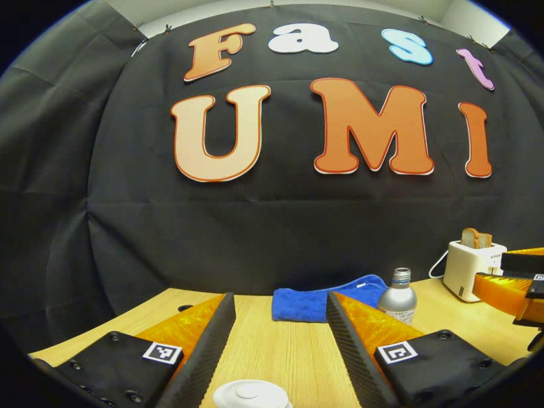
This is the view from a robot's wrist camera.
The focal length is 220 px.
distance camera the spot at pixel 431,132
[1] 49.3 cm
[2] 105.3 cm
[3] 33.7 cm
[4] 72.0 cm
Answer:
[1]
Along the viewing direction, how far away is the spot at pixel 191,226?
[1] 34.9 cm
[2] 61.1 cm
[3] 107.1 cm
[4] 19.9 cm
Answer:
[2]
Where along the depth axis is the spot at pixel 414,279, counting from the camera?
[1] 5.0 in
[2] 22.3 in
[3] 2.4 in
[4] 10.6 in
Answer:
[2]
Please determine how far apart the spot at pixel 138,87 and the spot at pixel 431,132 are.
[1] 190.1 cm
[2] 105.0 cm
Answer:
[2]
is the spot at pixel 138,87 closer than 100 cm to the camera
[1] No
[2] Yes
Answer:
[2]
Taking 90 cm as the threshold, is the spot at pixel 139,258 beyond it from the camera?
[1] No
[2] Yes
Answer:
[1]
